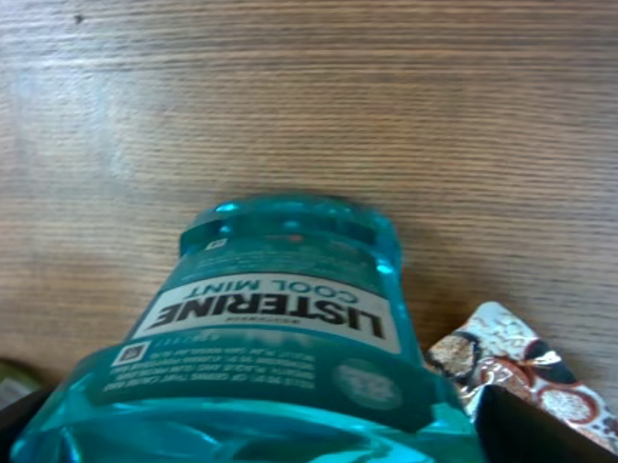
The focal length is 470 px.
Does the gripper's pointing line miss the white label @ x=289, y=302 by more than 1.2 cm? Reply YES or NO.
YES
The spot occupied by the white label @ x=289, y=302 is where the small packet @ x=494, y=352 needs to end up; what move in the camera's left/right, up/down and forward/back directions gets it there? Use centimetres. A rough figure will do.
Left 8 cm, up 3 cm, back 8 cm
